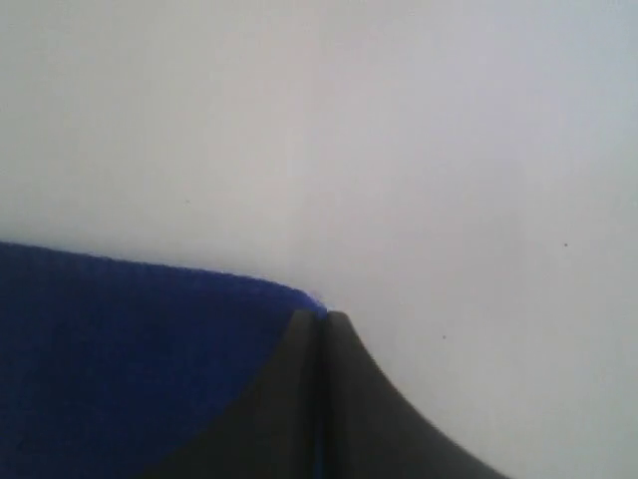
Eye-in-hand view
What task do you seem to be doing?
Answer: Probably grasping or folding a cloth
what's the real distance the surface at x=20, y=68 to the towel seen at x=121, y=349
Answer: about 3.4in
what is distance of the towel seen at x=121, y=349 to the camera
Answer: about 5.1in
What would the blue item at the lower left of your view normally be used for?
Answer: It looks like a cloth or towel, which is normally used for wiping or drying things.
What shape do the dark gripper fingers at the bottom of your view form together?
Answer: Together they form a triangle that narrows to a tip at the top.
